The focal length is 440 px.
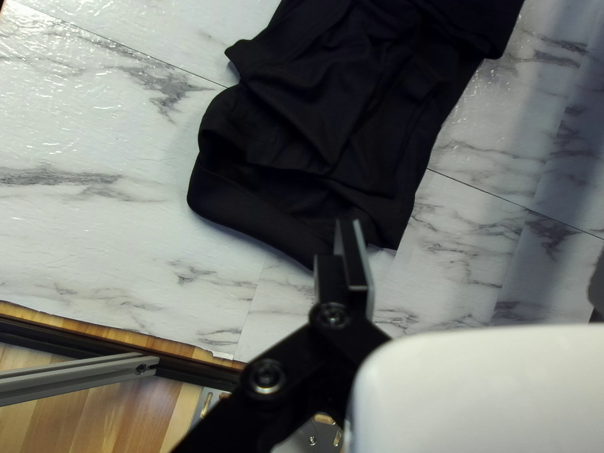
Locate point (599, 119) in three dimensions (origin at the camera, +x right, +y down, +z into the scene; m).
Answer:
(0.389, -0.140, 0.584)

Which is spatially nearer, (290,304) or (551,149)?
(290,304)

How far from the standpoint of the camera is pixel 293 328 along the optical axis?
0.503 m

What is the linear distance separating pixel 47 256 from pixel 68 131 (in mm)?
123

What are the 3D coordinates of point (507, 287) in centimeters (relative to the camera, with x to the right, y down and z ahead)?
(26.6, 8.0, 57.6)

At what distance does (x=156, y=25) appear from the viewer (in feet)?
1.408

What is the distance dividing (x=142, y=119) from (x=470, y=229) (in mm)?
400

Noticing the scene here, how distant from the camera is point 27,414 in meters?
0.443

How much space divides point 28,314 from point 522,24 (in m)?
0.636

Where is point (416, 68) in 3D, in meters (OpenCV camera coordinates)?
(0.124, -0.172, 0.482)

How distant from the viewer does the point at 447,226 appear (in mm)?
542

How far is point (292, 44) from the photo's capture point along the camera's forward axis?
45.3 cm

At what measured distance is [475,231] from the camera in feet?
1.817

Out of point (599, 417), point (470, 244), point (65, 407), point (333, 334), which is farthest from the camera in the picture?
point (470, 244)

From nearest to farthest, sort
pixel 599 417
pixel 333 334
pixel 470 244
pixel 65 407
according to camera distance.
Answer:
1. pixel 599 417
2. pixel 333 334
3. pixel 65 407
4. pixel 470 244

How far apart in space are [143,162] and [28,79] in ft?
0.403

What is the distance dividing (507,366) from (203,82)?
433 millimetres

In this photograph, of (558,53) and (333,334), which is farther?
(558,53)

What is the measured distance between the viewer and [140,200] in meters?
0.444

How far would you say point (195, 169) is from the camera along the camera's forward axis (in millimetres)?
429

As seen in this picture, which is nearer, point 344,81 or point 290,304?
point 344,81

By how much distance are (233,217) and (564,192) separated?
17.17 inches

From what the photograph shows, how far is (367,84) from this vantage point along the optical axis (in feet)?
1.503
